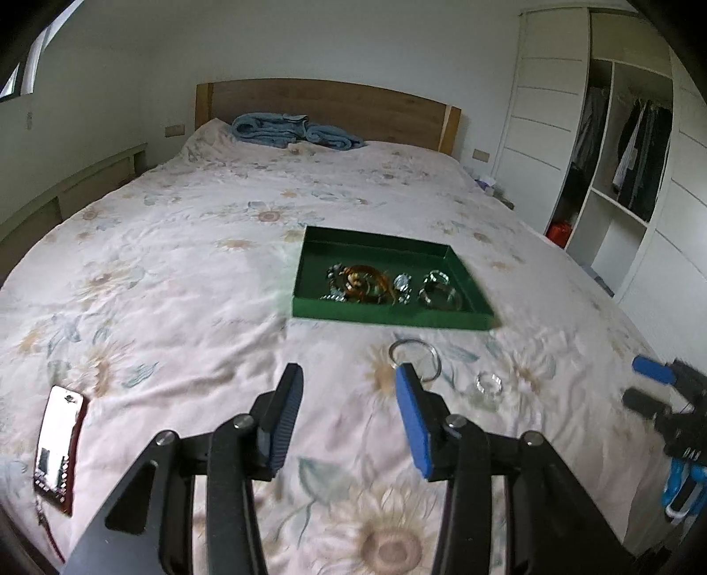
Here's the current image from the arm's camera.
Input: Determine whether the blue blanket at (292,131) is positioned at a distance of less than 300 cm from the camera.
Output: yes
Input: How far apart are the blue blanket at (292,131) and the green tray at (389,316) in real space, point to point? Give it in centimetres.
Output: 134.8 cm
Input: Which is closest to the camera between point (176,346) and the flowered quilt at (177,288)?
Output: point (176,346)
Input: Estimate the depth separation of point (441,296) relative to point (387,400). Give it in centimetres.
Output: 17.0 cm
